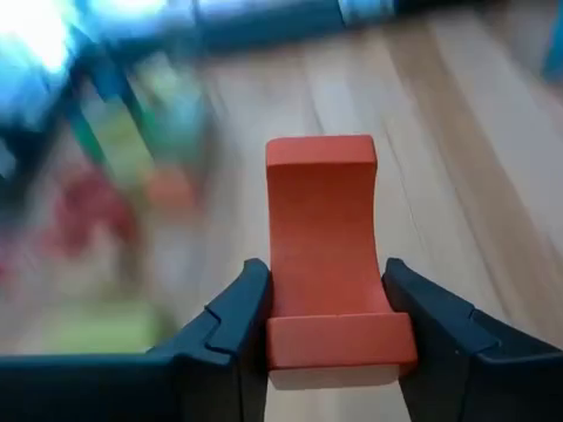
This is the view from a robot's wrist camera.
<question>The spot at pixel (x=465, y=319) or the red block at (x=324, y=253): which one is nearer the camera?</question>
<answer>The spot at pixel (x=465, y=319)</answer>
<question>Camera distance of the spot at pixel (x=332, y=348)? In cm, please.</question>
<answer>7.4 cm</answer>
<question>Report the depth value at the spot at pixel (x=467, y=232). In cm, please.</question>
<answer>20.0 cm</answer>
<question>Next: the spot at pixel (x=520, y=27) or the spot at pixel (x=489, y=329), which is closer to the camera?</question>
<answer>The spot at pixel (x=489, y=329)</answer>
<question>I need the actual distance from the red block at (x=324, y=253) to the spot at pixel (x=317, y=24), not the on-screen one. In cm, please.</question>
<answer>31.1 cm</answer>
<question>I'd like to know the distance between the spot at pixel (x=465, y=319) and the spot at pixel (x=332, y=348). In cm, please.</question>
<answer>2.5 cm</answer>
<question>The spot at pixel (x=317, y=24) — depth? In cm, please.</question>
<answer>34.6 cm</answer>
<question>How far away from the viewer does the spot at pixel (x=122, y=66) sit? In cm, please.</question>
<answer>30.9 cm</answer>
